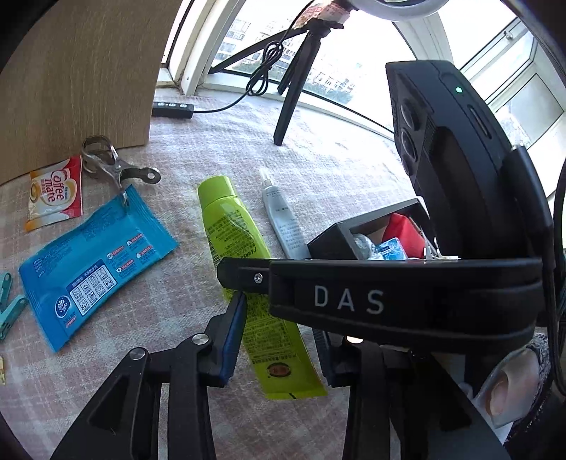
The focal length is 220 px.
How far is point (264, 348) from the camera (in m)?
0.11
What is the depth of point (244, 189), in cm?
20.3
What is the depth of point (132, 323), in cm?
10.5
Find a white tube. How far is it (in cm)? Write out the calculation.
Position in the image: (282, 218)
Edges: (269, 220), (291, 210)
Apparent size = √((291 - 269)² + (220 - 210)²) = 24 px
Real size ≈ 2.3 cm
Depth = focal length · real size / apparent size = 220 · 2.3 / 24 = 21.1 cm
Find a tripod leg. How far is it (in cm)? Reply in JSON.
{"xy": [286, 117], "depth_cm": 24.5}
